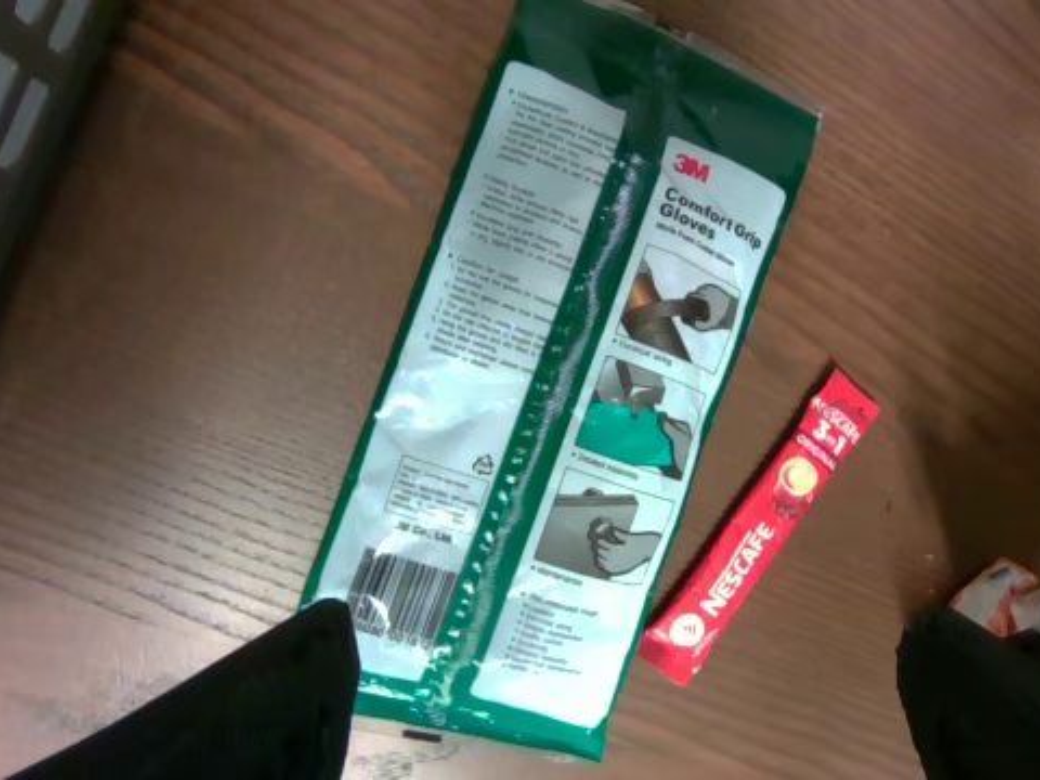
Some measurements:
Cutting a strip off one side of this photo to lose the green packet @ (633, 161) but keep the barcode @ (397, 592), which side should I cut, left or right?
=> right
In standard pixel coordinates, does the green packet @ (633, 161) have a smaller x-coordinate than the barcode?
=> no
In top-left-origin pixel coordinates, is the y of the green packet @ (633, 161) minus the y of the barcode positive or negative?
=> negative
